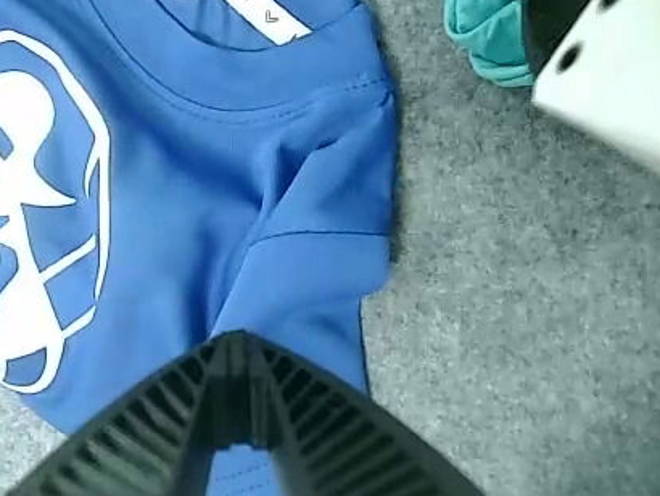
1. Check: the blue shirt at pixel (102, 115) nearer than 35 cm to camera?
Yes
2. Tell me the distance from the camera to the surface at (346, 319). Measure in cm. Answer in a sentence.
The range from the camera to the surface at (346, 319) is 24.2 cm.
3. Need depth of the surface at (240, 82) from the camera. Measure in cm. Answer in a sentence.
The camera is separated from the surface at (240, 82) by 24.2 cm.
